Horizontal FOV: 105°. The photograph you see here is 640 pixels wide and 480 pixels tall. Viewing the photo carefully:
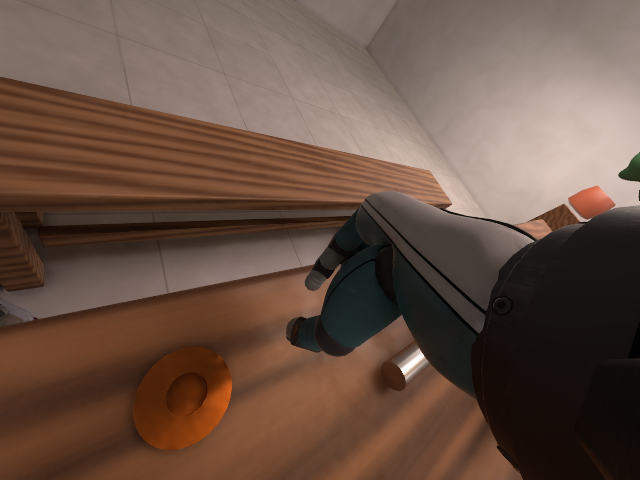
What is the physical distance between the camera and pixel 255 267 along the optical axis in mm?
1121

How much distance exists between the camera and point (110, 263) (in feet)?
2.713

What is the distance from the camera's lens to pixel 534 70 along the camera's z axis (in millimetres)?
3167

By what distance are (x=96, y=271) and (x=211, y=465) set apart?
0.925 m

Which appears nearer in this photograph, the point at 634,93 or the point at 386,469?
the point at 386,469

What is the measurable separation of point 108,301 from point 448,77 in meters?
5.028

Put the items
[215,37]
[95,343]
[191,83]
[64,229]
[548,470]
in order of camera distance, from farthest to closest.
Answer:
1. [215,37]
2. [191,83]
3. [64,229]
4. [95,343]
5. [548,470]

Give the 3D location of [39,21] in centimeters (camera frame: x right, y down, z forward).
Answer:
(-131.3, -102.3, 114.5)

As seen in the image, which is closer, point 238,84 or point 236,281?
point 236,281

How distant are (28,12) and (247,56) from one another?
130.8 cm

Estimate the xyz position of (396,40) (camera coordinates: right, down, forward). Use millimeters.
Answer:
(1416, -3692, 4524)

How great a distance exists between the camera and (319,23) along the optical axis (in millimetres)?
4007

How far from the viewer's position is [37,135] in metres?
0.480

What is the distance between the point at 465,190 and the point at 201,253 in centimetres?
399.5

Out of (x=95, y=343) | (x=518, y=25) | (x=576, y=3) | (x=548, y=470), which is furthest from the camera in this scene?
(x=518, y=25)

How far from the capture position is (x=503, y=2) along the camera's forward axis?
131.45 inches

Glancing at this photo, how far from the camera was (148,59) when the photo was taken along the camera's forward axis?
4.642 ft

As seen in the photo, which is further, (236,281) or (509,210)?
(509,210)

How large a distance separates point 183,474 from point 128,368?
69 mm

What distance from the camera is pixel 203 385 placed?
0.167 m

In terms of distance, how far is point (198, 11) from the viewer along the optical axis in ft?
6.608

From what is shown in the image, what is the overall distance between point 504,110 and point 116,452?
4.681 meters

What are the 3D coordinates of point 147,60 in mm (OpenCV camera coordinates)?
(-992, -1033, 1406)
